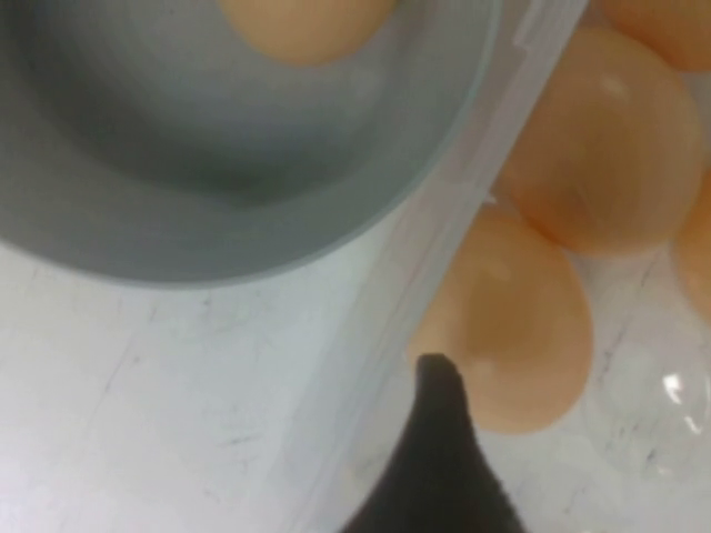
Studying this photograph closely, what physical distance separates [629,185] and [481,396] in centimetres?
6.0

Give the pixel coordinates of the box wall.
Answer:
(443, 255)

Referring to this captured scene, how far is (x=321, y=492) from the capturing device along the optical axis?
19.3 cm

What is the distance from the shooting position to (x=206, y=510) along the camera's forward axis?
189 mm

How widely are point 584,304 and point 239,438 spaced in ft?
0.32

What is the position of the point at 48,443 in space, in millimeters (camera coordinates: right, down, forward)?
(-79, 45, 180)

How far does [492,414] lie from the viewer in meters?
0.16

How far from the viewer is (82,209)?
0.480 feet

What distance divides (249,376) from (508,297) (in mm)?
75

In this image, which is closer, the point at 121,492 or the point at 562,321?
the point at 562,321

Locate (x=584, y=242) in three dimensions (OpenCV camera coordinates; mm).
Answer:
(58, -8, 163)

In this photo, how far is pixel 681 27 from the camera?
6.61 inches

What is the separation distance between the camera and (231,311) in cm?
18.3

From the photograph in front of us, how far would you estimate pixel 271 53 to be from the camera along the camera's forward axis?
161 mm

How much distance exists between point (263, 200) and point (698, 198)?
0.355 ft

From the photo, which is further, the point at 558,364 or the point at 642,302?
the point at 642,302

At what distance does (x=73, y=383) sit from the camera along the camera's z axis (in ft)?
0.59

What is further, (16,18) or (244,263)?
(16,18)
